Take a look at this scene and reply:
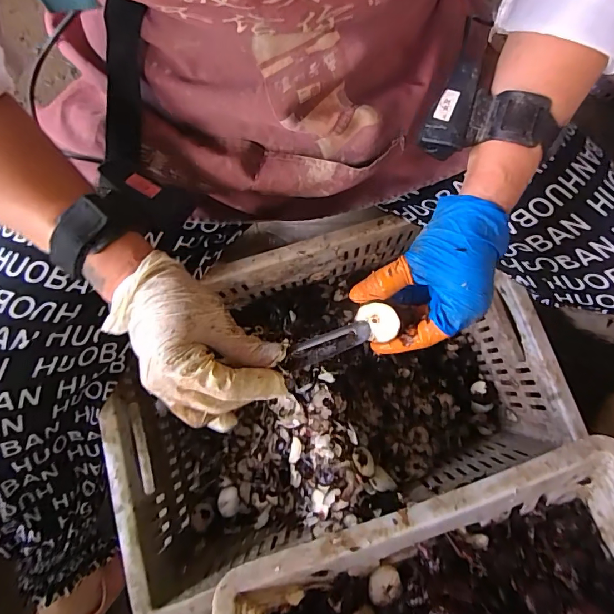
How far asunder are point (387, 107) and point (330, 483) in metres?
0.376

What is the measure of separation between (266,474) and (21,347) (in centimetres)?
30.4

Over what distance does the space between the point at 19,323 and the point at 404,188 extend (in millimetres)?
366

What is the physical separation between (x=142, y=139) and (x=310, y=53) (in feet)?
0.532

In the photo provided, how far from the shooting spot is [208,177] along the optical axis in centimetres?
36.3

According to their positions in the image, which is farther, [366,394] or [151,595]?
[366,394]

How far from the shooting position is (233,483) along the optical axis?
59.0 cm

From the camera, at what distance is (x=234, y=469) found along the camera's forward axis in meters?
0.592

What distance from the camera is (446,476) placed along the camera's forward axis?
1.597 feet

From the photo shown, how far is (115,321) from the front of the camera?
326mm

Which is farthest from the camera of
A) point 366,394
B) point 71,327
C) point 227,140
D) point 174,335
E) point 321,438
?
point 366,394

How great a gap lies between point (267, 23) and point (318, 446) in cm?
39.1

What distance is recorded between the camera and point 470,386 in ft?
2.047

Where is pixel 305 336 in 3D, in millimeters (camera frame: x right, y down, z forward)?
(0, 35, 562)

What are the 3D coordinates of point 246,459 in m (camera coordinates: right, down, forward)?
(-0.075, 0.191, 0.578)

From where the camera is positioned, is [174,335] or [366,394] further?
[366,394]

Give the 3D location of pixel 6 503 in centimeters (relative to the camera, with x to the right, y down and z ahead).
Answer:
(-29.7, 19.2, 47.5)

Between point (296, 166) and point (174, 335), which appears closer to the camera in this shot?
point (174, 335)

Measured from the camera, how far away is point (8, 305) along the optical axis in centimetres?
39.0

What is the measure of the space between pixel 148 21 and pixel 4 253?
0.773ft

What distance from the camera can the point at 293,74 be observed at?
30.8 centimetres

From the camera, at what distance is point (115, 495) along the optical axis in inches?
17.74

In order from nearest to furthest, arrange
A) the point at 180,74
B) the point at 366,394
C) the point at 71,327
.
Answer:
the point at 180,74
the point at 71,327
the point at 366,394
